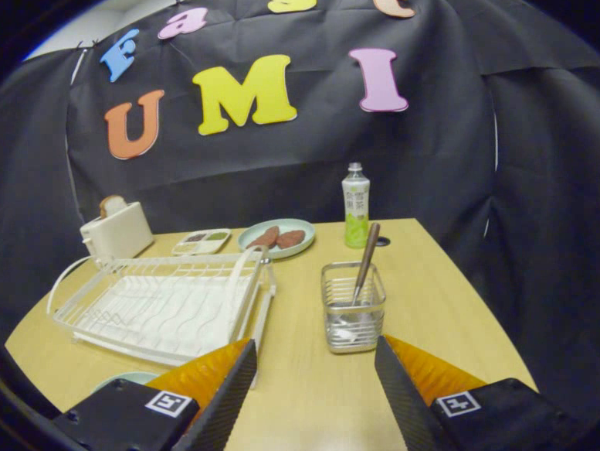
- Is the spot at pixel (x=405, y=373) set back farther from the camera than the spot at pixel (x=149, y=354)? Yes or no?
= no
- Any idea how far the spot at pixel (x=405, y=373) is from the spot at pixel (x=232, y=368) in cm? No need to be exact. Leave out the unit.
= 8
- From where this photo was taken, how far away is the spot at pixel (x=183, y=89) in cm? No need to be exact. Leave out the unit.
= 68
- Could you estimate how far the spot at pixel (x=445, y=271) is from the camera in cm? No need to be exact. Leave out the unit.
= 45
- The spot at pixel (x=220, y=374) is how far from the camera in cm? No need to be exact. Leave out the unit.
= 9
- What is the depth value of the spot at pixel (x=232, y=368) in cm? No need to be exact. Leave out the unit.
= 10
